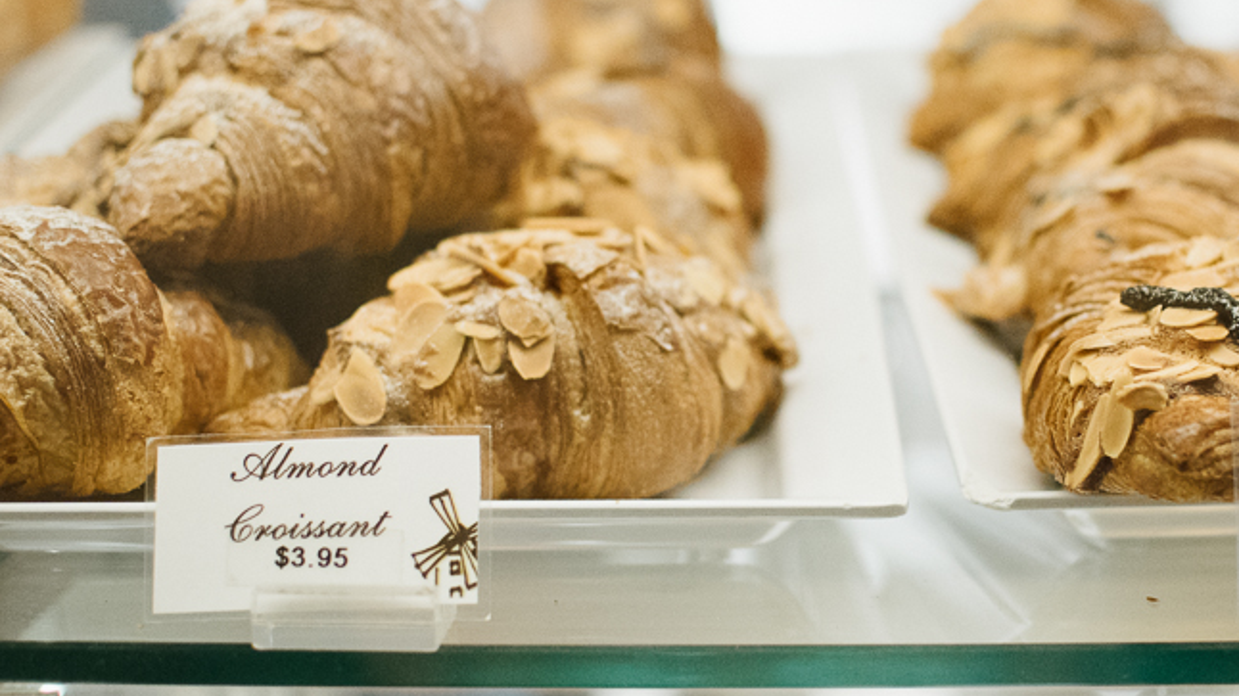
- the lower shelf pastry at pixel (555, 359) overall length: 0.152 meters.
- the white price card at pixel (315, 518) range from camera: 0.365 meters.
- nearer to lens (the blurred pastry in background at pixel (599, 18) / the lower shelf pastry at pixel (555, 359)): The lower shelf pastry.
